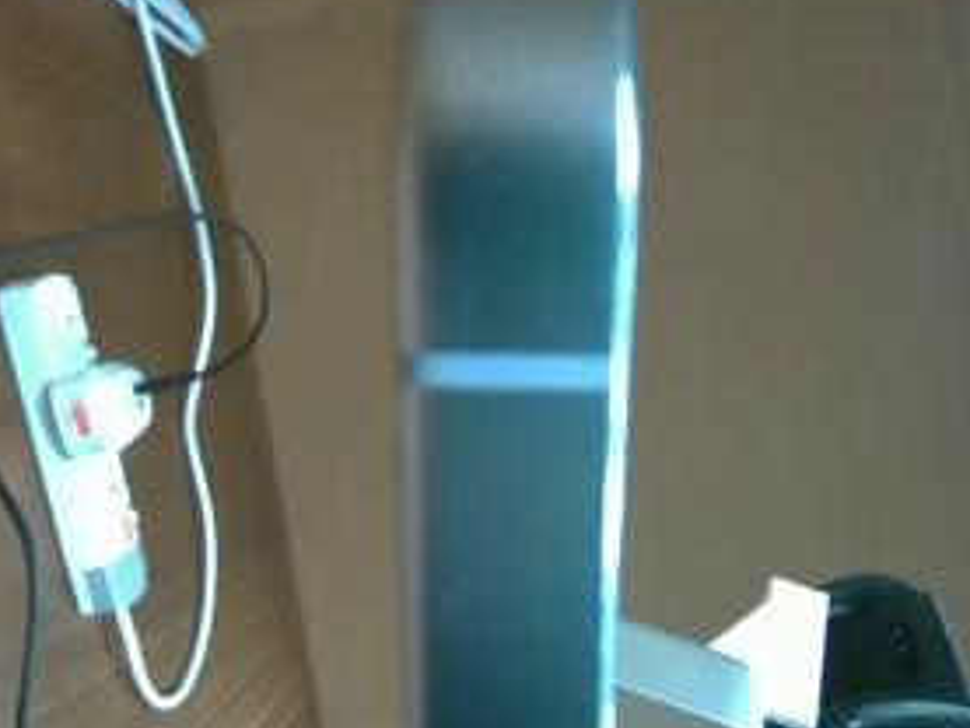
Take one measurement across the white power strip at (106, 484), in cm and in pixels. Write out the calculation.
Physical size ≈ 20.6 cm
Edge pixels: (52, 277), (137, 598)
Size in pixels = √((137 − 52)² + (598 − 277)²) = 332 px
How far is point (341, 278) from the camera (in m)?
1.026
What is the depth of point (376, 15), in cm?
99.2
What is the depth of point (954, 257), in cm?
91.8
